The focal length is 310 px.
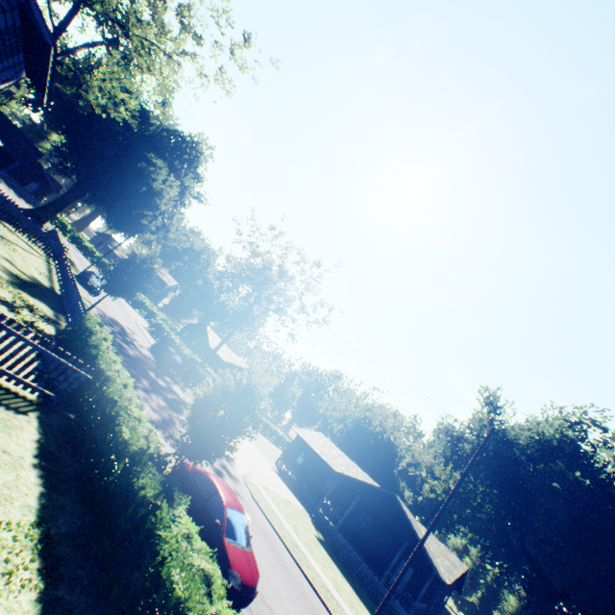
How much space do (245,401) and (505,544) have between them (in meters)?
65.3

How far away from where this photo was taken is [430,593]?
25.7 m

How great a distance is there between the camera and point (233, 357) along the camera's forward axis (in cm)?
5888

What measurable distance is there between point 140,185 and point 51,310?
2877cm

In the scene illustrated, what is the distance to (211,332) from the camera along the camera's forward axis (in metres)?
55.9

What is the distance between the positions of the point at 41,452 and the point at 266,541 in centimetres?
1178

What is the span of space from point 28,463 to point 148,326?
46459mm

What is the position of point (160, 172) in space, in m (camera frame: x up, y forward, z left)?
(19.33, 44.03, 20.98)

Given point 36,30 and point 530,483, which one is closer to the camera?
point 36,30

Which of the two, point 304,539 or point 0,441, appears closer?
point 0,441

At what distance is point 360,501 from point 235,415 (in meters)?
27.1

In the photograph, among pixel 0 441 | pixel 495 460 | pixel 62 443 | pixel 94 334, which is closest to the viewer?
pixel 0 441

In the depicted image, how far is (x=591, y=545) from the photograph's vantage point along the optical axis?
106ft

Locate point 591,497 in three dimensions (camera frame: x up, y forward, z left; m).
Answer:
(-20.95, 33.94, -31.34)

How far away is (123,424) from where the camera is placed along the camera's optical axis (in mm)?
8922

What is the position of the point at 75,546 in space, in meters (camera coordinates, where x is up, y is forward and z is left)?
(-5.07, 6.52, 4.92)

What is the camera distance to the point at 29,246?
2698 cm

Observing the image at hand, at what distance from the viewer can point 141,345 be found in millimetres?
31312

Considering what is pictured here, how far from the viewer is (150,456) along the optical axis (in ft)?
27.2

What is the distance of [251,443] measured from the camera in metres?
36.2

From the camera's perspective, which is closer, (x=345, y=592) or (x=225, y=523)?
(x=225, y=523)

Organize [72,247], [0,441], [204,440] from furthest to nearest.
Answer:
[72,247] > [204,440] > [0,441]

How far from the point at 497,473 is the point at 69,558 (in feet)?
176
